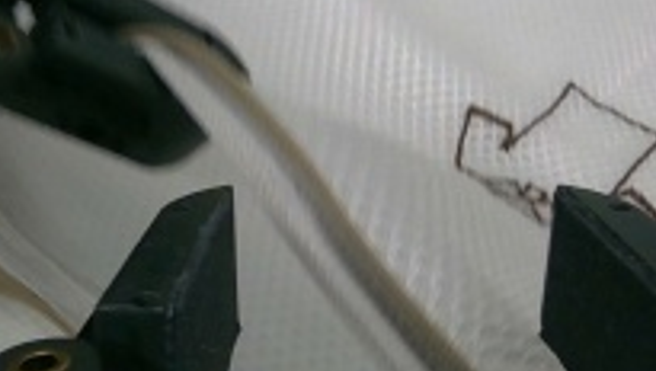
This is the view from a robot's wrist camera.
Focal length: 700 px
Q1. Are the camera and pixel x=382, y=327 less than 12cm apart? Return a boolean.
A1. False

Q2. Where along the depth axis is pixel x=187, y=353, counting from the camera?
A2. ~7.2cm.

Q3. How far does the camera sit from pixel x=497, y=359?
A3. ~14.9cm.

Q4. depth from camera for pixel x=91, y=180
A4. ~18.2cm.

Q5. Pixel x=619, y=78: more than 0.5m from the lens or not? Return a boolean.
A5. False

